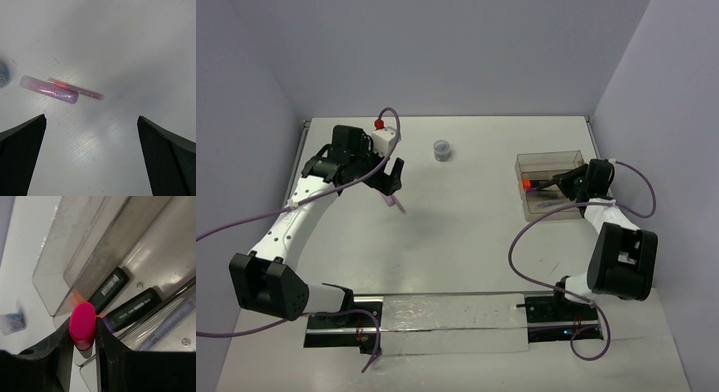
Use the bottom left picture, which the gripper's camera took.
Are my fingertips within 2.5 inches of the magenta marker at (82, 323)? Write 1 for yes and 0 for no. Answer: 1
